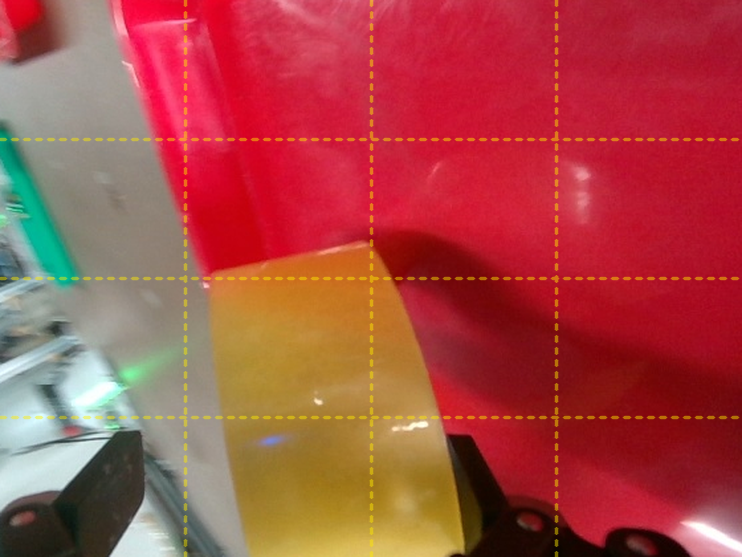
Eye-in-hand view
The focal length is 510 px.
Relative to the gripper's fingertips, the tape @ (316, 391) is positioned 0.3 inches to the right, 1.3 inches up and 1.6 inches back.
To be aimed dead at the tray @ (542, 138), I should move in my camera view up.
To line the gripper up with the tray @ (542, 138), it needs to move 2.3 inches to the right.
